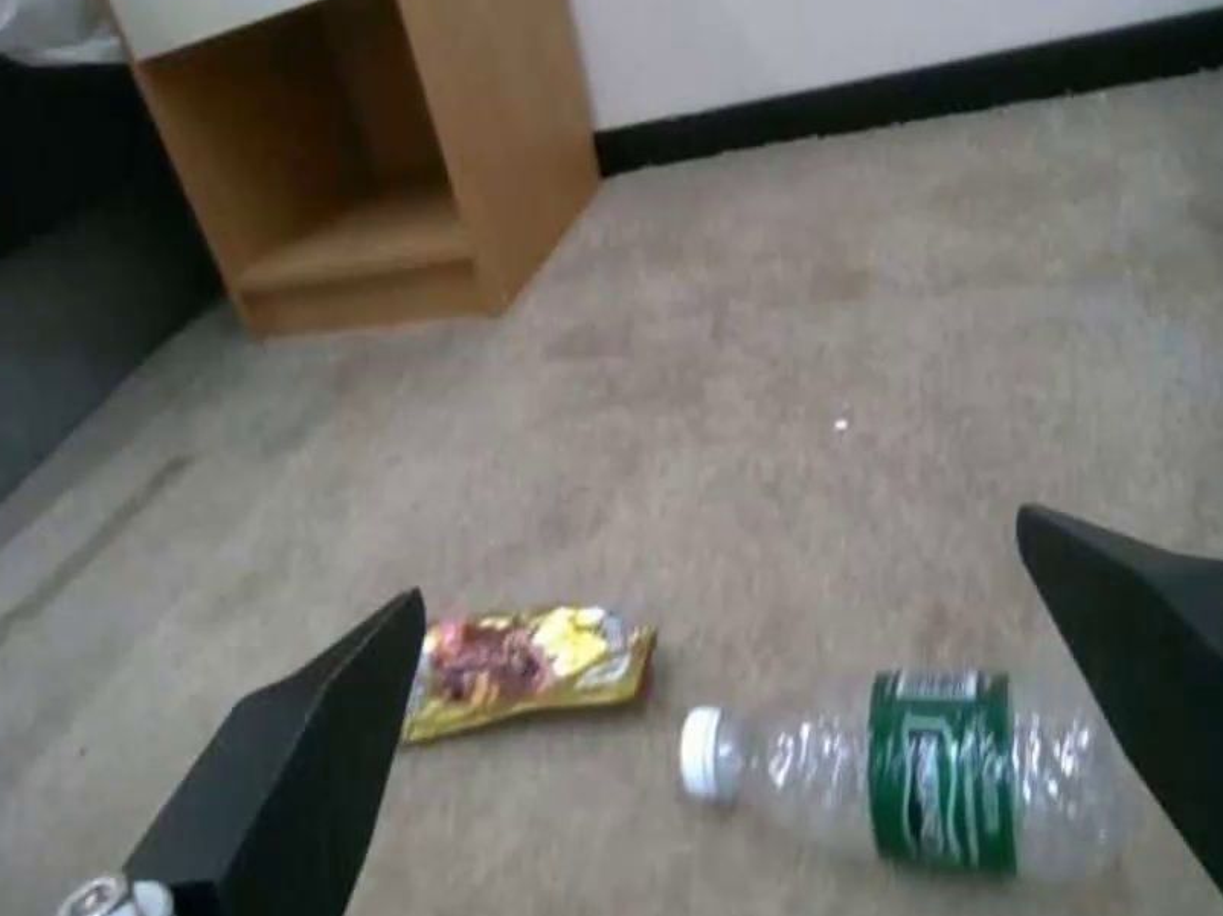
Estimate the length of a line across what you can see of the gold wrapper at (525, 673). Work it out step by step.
True size: about 5.7 cm
Endpoints: (514, 613), (533, 710)
Size in pixels = sqrt((533 - 514)^2 + (710 - 613)^2) = 99 px
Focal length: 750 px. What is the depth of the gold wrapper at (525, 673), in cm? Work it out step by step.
Depth = focal length * true size / size in pixels = 750 * 5.7 / 99 = 43.2 cm
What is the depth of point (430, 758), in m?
0.425
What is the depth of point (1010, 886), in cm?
30.4
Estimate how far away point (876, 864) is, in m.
0.323
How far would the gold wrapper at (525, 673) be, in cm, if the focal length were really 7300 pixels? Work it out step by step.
Depth = focal length * true size / size in pixels = 7300 * 5.7 / 99 = 420.3 cm
